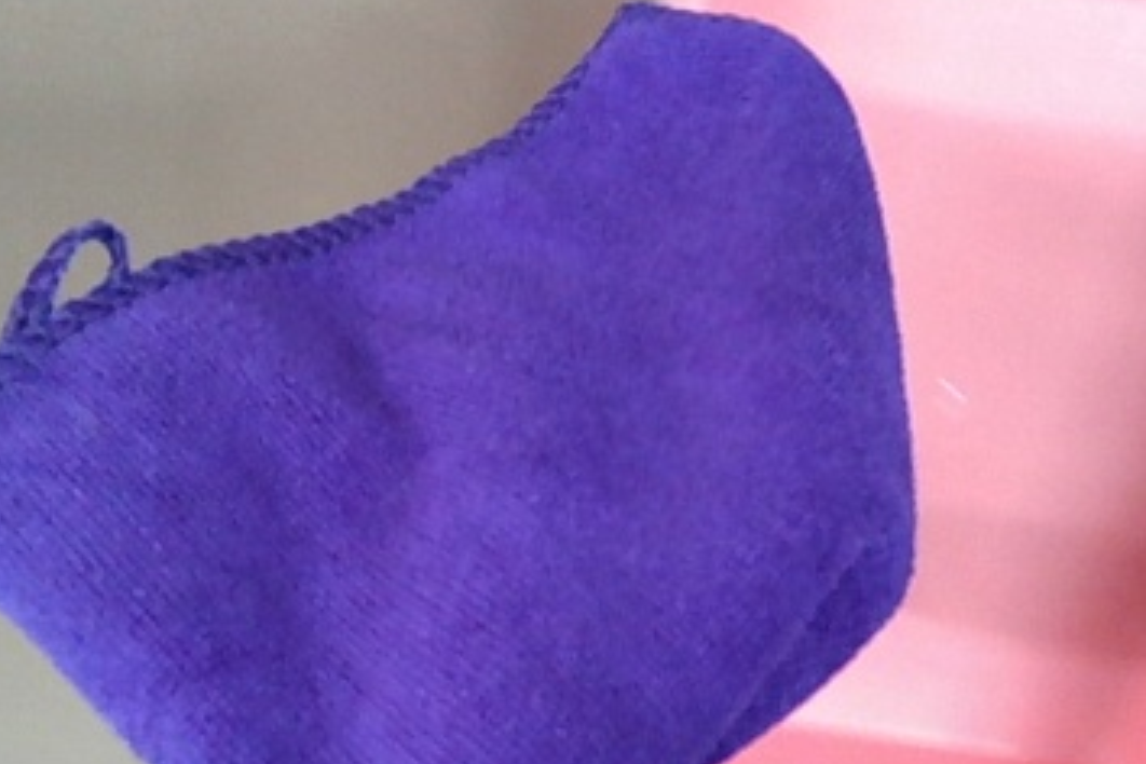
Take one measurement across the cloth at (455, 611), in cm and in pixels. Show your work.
True size ≈ 10.1 cm
Endpoints: (130, 743), (904, 430)
Size in pixels = √((904 - 130)² + (743 - 430)²) = 835 px
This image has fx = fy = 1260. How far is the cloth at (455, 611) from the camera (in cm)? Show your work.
Distance = focal length × true size / size in pixels = 1260 × 10.1 / 835 = 15.2 cm
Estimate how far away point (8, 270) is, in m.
0.436
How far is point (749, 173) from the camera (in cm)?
16.3
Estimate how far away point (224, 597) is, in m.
0.156
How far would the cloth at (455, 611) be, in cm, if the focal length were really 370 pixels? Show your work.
Distance = focal length × true size / size in pixels = 370 × 10.1 / 835 = 4.5 cm
